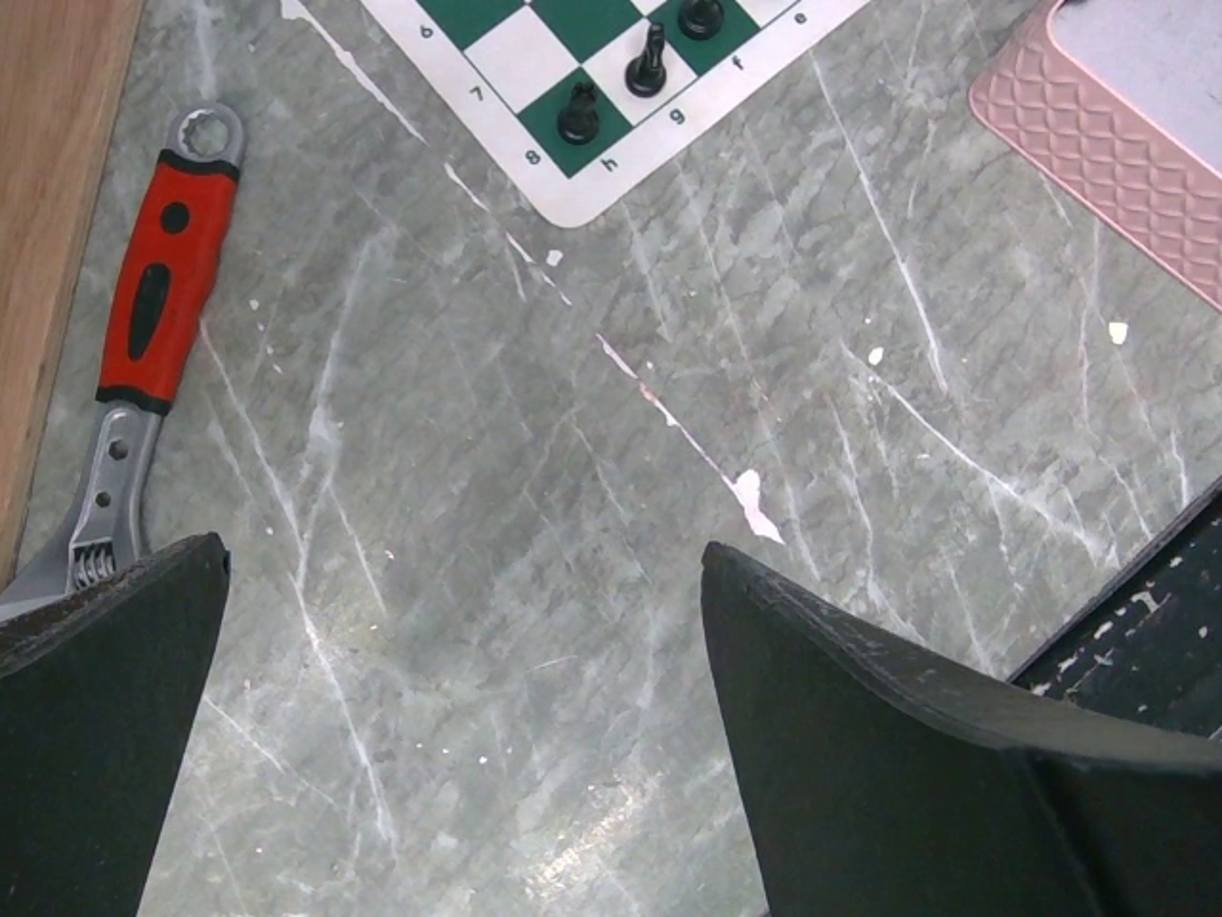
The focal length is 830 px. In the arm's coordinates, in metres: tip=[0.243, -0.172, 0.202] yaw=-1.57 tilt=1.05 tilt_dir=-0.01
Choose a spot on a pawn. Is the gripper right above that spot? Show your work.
Pawn: pixel (577, 119)
Going straight down, the gripper lands at: (471, 581)
Offset right in the picture ~ 0.043 m
Offset up in the picture ~ 0.196 m
Picture right, in the arm's axes = (cos(yaw), sin(yaw)) = (cos(-1.57), sin(-1.57)) = (0.001, -1.000)
Picture up, in the arm's axes = (-sin(yaw), cos(yaw)) = (1.000, 0.001)
Move = offset right * picture right + offset up * picture up = 0.043 * (0.001, -1.000) + 0.196 * (1.000, 0.001) = (0.196, -0.043) m
New position = tip + move = (0.243, -0.172) + (0.196, -0.043) = (0.439, -0.215) m
Distance to move = sqrt(0.196**2 + (-0.043)**2) = 0.201 m
Lined up (within 0.02 m)? 0.201 >= 0.02, so no
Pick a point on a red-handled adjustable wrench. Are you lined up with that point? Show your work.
Red-handled adjustable wrench: pixel (184, 218)
Going straight down, the gripper lands at: (471, 581)
Offset right in the picture ~ -0.120 m
Offset up in the picture ~ 0.145 m
Picture right, in the arm's axes = (cos(yaw), sin(yaw)) = (cos(-1.57), sin(-1.57)) = (0.001, -1.000)
Picture up, in the arm's axes = (-sin(yaw), cos(yaw)) = (1.000, 0.001)
Move = offset right * picture right + offset up * picture up = -0.120 * (0.001, -1.000) + 0.145 * (1.000, 0.001) = (0.145, 0.120) m
New position = tip + move = (0.243, -0.172) + (0.145, 0.120) = (0.388, -0.052) m
Distance to move = sqrt(0.145**2 + 0.120**2) = 0.188 m
Lined up (within 0.02 m)? 0.188 >= 0.02, so no
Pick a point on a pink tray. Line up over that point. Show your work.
Pink tray: pixel (1190, 218)
Going straight down, the gripper lands at: (471, 581)
Offset right in the picture ~ 0.287 m
Offset up in the picture ~ 0.145 m
Picture right, in the arm's axes = (cos(yaw), sin(yaw)) = (cos(-1.57), sin(-1.57)) = (0.001, -1.000)
Picture up, in the arm's axes = (-sin(yaw), cos(yaw)) = (1.000, 0.001)
Move = offset right * picture right + offset up * picture up = 0.287 * (0.001, -1.000) + 0.145 * (1.000, 0.001) = (0.145, -0.287) m
New position = tip + move = (0.243, -0.172) + (0.145, -0.287) = (0.388, -0.459) m
Distance to move = sqrt(0.145**2 + (-0.287)**2) = 0.322 m
Already lined up (within 0.02 m)? 0.322 >= 0.02, so no
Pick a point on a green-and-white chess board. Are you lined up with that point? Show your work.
Green-and-white chess board: pixel (505, 52)
Going straight down, the gripper lands at: (471, 581)
Offset right in the picture ~ 0.012 m
Offset up in the picture ~ 0.229 m
Picture right, in the arm's axes = (cos(yaw), sin(yaw)) = (cos(-1.57), sin(-1.57)) = (0.001, -1.000)
Picture up, in the arm's axes = (-sin(yaw), cos(yaw)) = (1.000, 0.001)
Move = offset right * picture right + offset up * picture up = 0.012 * (0.001, -1.000) + 0.229 * (1.000, 0.001) = (0.229, -0.012) m
New position = tip + move = (0.243, -0.172) + (0.229, -0.012) = (0.472, -0.184) m
Distance to move = sqrt(0.229**2 + (-0.012)**2) = 0.229 m
Lined up (within 0.02 m)? 0.229 >= 0.02, so no
